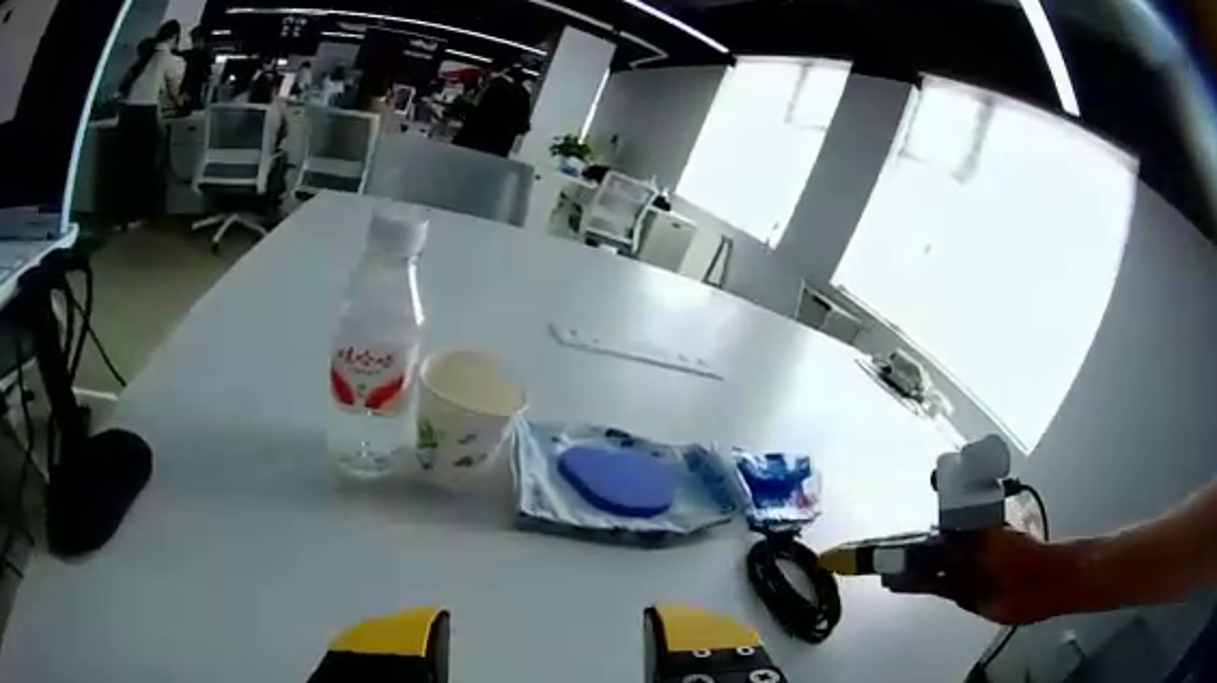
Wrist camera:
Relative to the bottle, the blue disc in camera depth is farther.
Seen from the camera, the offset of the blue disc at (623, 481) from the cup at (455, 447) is 12.0 centimetres to the right, 3.5 centimetres down and 8.5 centimetres forward.
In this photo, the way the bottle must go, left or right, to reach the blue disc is right.
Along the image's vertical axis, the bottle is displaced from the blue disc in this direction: up.
